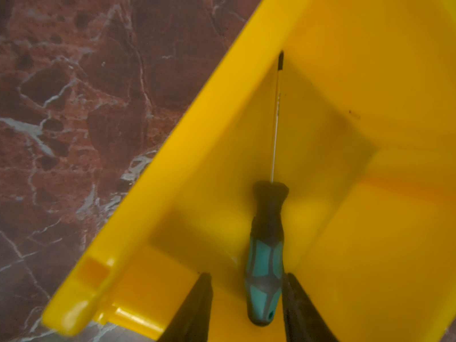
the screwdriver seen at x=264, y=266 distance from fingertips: 19 mm
